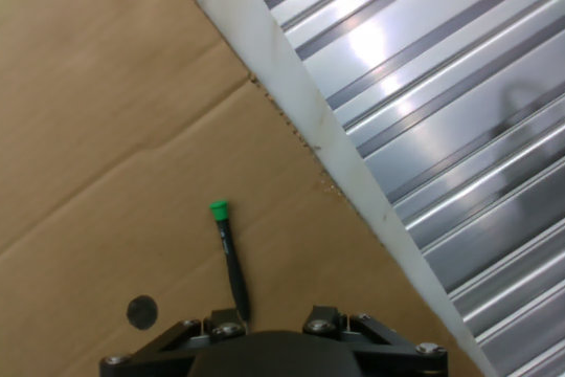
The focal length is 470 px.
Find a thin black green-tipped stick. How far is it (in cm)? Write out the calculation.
Location: (220, 205)
Opposite edges: (217, 201), (248, 320)
Size in pixels = √((248 - 217)² + (320 - 201)²) = 123 px
Real size ≈ 8.4 cm
Depth = focal length · real size / size in pixels = 470 · 8.4 / 123 = 32.1 cm
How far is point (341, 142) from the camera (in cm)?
32.4
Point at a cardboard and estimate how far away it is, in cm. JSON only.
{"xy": [115, 127], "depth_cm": 30.7}
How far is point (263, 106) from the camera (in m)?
0.313
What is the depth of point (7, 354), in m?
0.317
